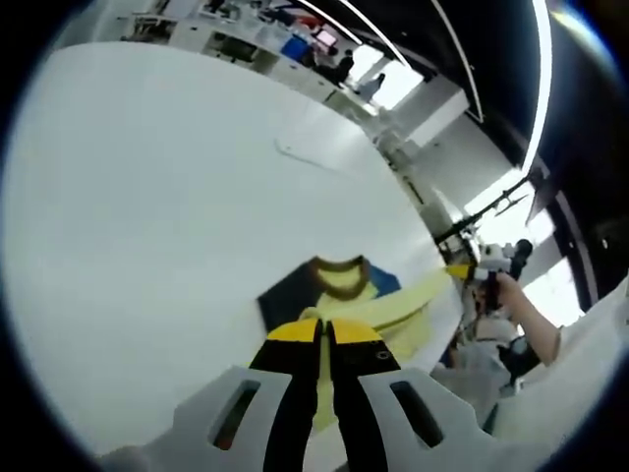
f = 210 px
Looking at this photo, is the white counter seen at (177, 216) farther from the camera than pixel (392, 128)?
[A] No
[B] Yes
A
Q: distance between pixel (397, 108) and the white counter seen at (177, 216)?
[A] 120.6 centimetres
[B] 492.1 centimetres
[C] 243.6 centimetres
B
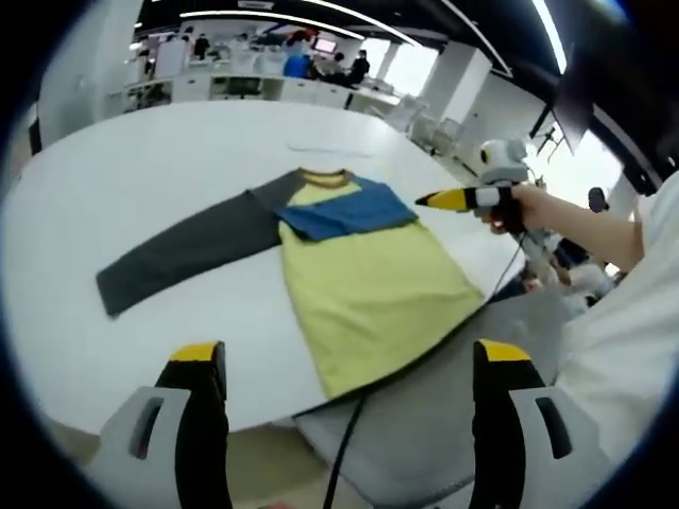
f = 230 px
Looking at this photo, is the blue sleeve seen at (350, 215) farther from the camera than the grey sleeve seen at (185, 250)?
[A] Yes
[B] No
A
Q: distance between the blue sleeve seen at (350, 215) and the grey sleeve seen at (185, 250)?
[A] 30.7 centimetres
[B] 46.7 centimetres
A
